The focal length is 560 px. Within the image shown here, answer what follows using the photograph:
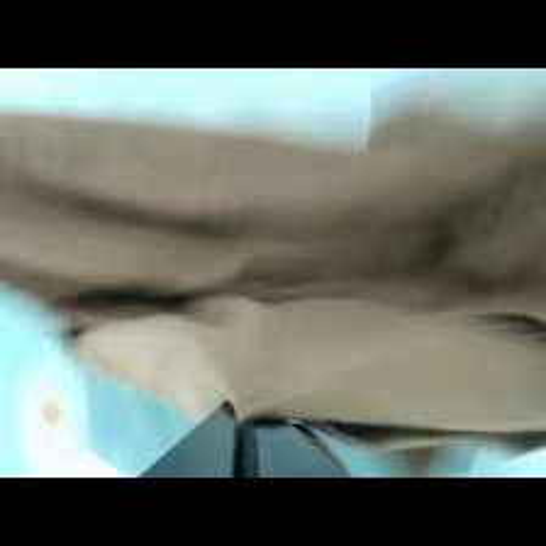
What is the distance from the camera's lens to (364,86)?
14.01 inches

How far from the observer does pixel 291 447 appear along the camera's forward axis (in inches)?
5.83

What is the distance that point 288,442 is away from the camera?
0.496 feet

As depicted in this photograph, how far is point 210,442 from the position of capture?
151 mm

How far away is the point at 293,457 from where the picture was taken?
0.465ft

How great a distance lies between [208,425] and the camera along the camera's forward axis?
16.5 centimetres
